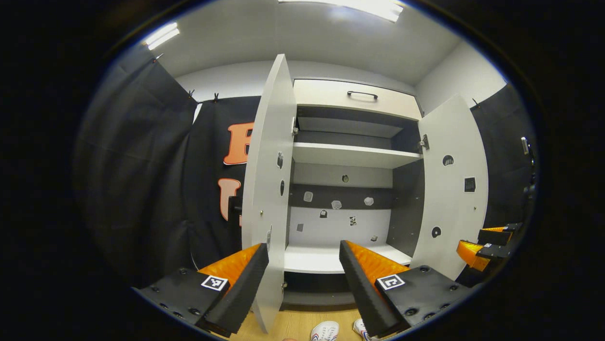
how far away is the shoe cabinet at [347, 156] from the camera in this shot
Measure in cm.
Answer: 56.8
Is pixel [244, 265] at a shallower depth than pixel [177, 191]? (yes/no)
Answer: yes
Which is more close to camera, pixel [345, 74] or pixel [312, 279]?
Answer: pixel [312, 279]
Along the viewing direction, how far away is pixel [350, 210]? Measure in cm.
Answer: 66.3
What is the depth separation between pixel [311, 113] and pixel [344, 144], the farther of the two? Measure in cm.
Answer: 16.2
